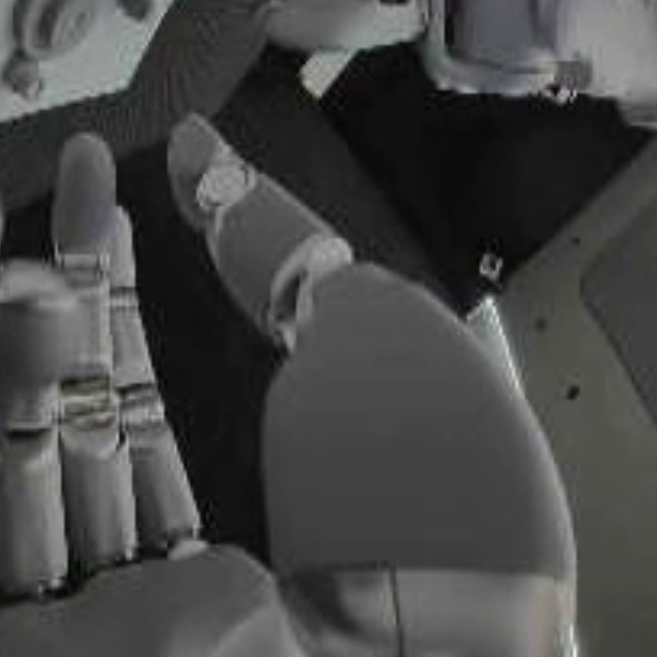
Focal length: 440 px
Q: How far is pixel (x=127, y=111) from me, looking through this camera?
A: Roughly 40 cm from the viewpoint.
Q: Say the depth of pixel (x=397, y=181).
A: It's about 266 cm away.
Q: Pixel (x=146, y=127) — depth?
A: About 48 cm from the camera.
